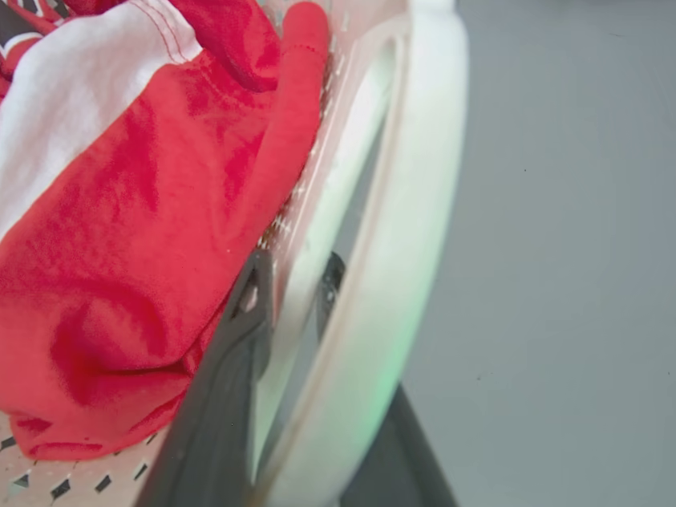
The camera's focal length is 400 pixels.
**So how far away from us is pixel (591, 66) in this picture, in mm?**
508 mm

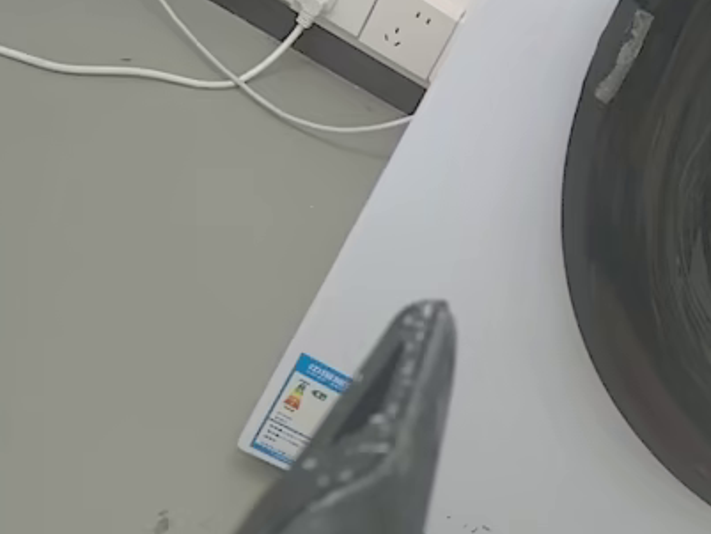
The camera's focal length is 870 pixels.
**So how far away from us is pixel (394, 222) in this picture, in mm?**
538 mm

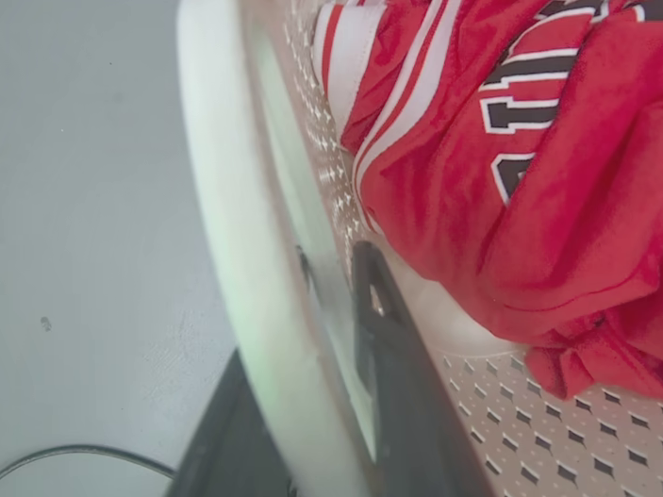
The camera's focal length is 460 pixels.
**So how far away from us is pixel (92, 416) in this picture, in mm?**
483 mm

